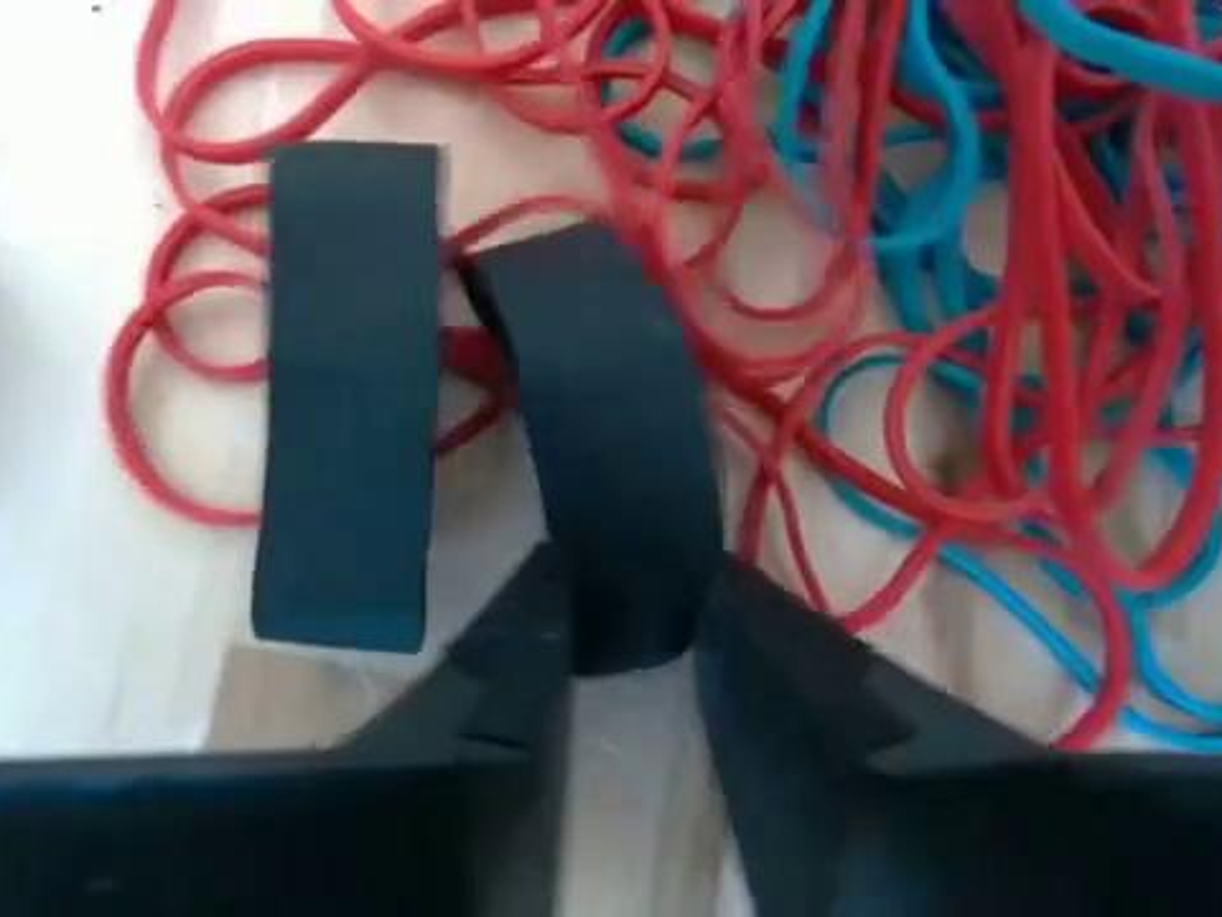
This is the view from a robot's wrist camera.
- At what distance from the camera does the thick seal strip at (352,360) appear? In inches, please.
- Its depth is about 3.4 in.
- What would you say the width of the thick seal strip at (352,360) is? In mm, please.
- About 18 mm, judging by the image.
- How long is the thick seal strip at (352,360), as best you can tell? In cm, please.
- My estimate is 5.5 cm.
